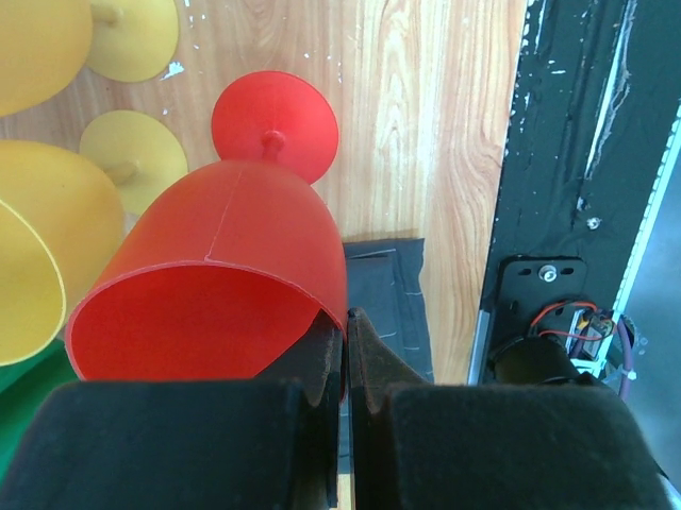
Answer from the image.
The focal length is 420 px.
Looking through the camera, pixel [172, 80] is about 27 centimeters away.
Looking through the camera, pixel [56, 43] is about 15 centimeters away.
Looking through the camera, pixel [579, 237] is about 33 centimeters away.
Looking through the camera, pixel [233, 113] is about 23 centimeters away.
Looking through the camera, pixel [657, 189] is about 31 centimeters away.
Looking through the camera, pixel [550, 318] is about 36 centimeters away.
